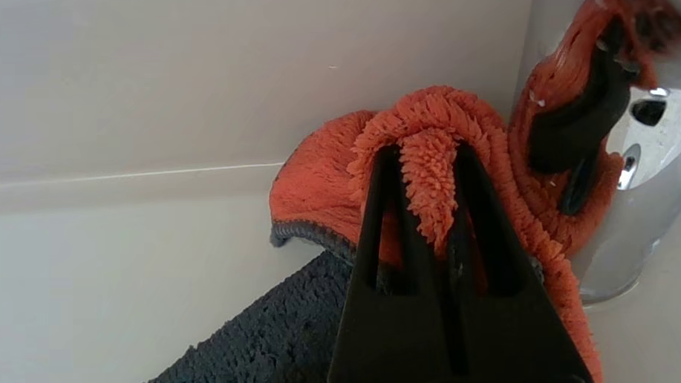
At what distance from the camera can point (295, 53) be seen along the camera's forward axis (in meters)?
0.201

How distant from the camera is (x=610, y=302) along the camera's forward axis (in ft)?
0.557

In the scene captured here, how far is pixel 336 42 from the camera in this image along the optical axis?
0.196 meters

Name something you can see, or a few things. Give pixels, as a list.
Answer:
- orange-red towel (322, 180)
- chrome faucet (649, 210)

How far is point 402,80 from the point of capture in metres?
0.205

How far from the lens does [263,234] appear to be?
0.723ft

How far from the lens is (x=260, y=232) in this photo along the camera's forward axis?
221mm

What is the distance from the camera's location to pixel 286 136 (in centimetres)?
23.4
